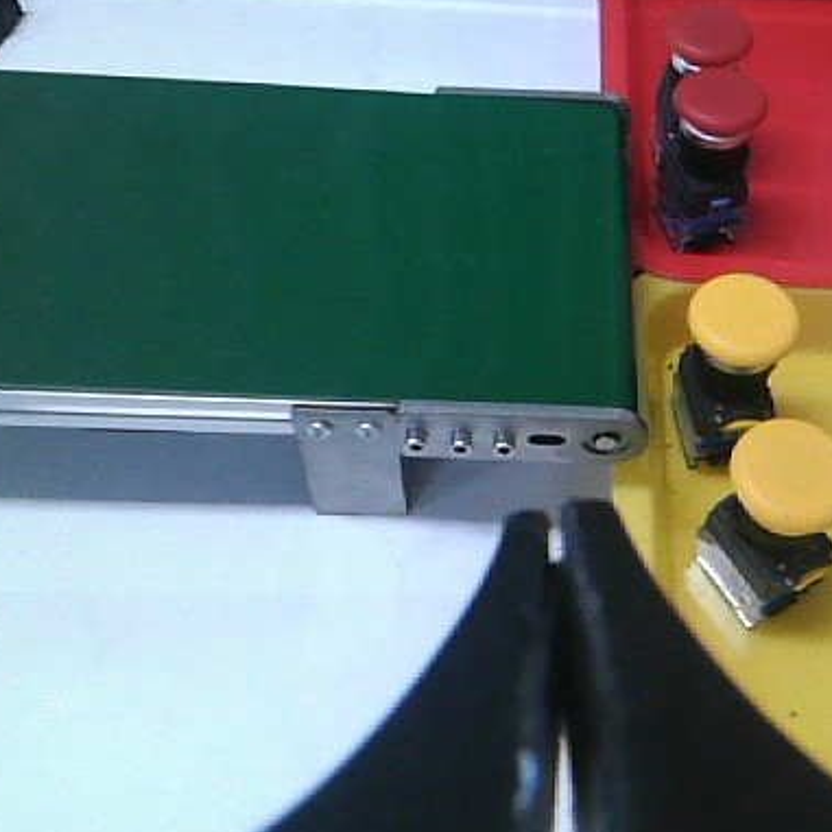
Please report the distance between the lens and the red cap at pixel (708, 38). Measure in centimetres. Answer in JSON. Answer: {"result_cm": 44.6}
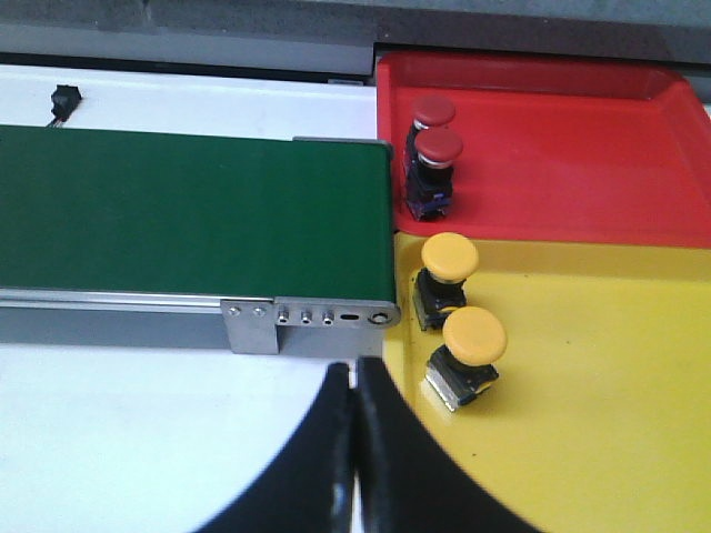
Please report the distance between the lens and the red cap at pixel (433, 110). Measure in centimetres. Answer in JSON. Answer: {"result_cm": 44.5}
